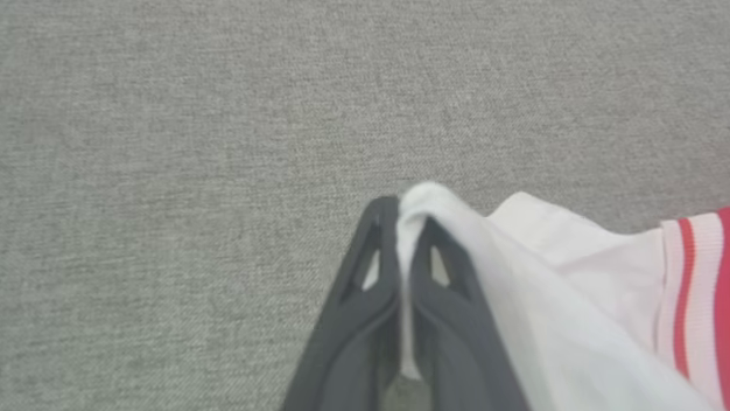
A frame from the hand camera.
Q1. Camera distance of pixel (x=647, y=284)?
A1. about 15.2cm

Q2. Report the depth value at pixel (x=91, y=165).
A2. about 18.1cm

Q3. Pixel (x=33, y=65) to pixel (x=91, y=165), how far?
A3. about 5.2cm

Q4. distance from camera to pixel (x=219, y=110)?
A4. about 19.5cm

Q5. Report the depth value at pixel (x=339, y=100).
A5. about 19.9cm

